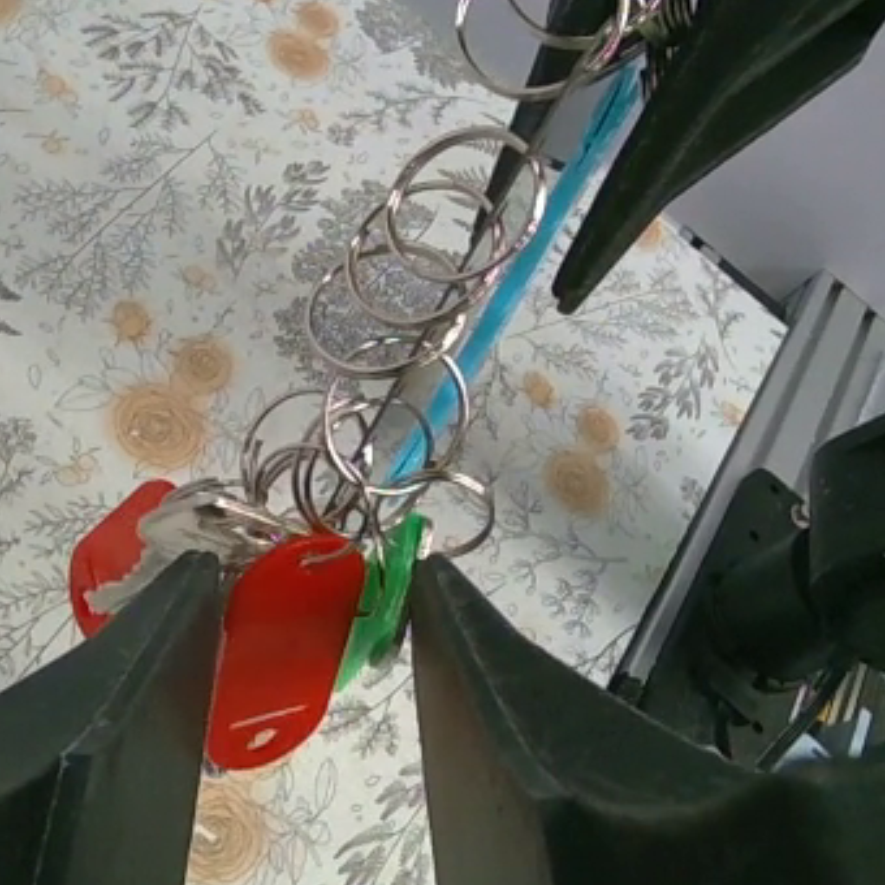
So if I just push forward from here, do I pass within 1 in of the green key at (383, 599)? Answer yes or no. Yes.
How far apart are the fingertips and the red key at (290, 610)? 0.8 cm.
